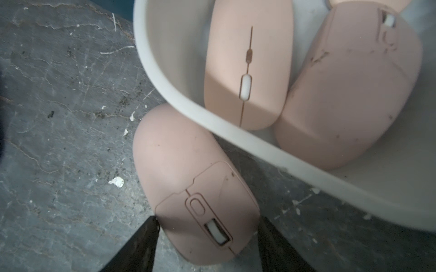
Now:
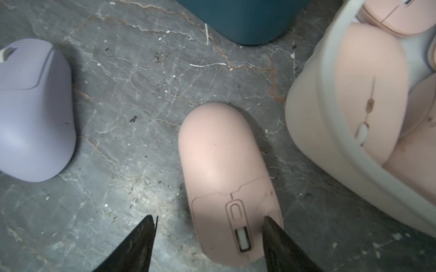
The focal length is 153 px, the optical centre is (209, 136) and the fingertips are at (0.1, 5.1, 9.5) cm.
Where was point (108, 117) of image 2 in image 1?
[28, 117]
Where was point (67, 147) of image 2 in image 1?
out of view
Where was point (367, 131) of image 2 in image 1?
[251, 82]
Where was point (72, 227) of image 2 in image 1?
[1, 227]
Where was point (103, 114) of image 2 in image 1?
[23, 115]
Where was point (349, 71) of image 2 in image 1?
[228, 27]
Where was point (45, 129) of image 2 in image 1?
out of view
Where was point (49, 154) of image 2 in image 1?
out of view
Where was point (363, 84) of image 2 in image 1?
[242, 37]
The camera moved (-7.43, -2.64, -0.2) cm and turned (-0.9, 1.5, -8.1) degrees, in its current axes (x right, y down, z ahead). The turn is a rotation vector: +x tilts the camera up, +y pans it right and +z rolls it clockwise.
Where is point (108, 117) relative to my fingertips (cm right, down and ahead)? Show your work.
Match in image 1: (28, 117)
Lens distortion: small
With the camera's turn undone = (28, 117) rotated by (0.9, -1.5, 8.1) degrees = (22, 87)
Shift in x = 22 - 108 = -86 px
Pixels from centre = 22 - 209 = -187 px
Depth = (focal length * move right - pixels from centre * move ahead) / shift = (153 * (-7.43) - (-187) * (-0.2)) / (-86) = (-1136.79 - 37.4) / (-86) = -1174.19 / (-86) = 13.7 cm
Right of the camera ~ -9.0 cm
Down from the camera ~ -1.5 cm
Offset = (right, down, depth) - fingertips = (-9.0, -1.5, 13.7) - (0.1, 5.1, 9.5) = (-9.1, -6.6, 4.2) cm
Between the fingers? no
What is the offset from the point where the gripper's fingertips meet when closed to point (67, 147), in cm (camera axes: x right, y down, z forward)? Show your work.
Match in image 1: out of view, so can't triangulate
Estimated depth ~ 12.6 cm
Right of the camera = (x - centre x) * depth / focal length = (67 - 209) * 12.6 / 153 = -11.7 cm
Down from the camera = (y - centre y) * depth / focal length = (147 - 136) * 12.6 / 153 = 0.9 cm
Offset = (right, down, depth) - fingertips = (-11.7, 0.9, 12.6) - (0.1, 5.1, 9.5) = (-11.8, -4.2, 3.1) cm
Between the fingers? no
